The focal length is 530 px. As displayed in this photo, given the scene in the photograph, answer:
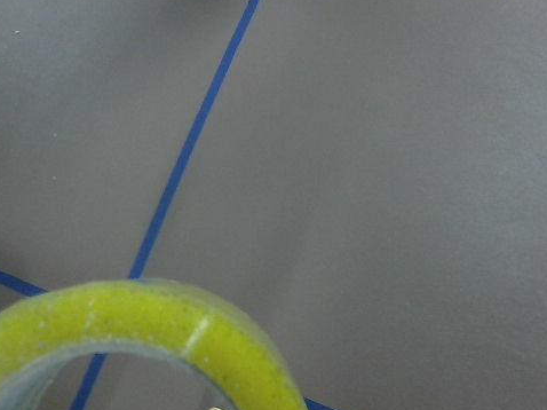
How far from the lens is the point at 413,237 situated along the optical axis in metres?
0.40

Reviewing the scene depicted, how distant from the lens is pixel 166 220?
16.91 inches

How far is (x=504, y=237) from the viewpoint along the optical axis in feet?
1.26

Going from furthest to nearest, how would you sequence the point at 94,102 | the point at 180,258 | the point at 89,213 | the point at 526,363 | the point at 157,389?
the point at 94,102 > the point at 89,213 > the point at 180,258 > the point at 157,389 > the point at 526,363

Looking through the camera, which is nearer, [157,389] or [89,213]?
[157,389]

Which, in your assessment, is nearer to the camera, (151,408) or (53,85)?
(151,408)

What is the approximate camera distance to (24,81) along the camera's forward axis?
508 millimetres

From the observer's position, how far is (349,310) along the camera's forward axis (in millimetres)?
383

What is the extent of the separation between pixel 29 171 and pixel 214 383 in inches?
16.35

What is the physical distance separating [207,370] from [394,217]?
306mm

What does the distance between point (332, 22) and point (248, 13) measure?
8.0cm

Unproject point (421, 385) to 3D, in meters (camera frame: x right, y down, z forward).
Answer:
(0.097, 0.118, 0.359)

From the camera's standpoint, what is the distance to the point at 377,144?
16.79 inches

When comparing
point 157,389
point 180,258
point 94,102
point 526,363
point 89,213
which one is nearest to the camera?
point 526,363

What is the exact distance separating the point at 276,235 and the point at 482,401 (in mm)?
176

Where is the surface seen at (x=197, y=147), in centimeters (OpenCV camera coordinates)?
(-6.6, -5.0, 45.0)

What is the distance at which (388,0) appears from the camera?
0.48 m

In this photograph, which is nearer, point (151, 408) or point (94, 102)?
point (151, 408)

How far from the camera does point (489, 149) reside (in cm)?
41.1

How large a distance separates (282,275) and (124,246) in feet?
0.43

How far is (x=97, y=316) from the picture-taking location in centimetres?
11.5

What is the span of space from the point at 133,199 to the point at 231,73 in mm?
144

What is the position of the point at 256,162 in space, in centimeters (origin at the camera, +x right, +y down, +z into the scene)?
(-1.4, -3.6, 43.7)
